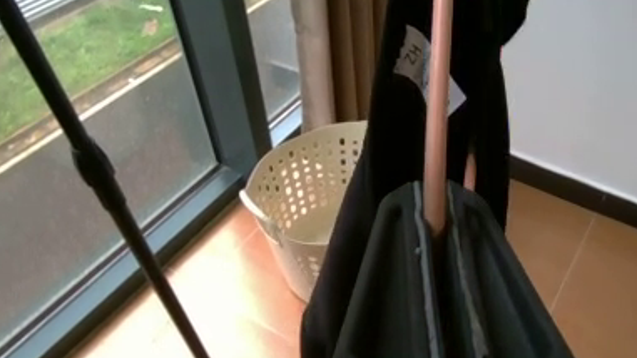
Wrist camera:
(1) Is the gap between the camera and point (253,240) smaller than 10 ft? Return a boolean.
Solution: true
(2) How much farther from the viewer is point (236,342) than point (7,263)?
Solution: approximately 0.6 ft
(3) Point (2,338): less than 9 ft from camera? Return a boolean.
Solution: true
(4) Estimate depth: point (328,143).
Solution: approximately 4.5 ft
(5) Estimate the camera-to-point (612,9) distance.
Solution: approximately 3.8 ft
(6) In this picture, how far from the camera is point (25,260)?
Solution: approximately 4.0 ft
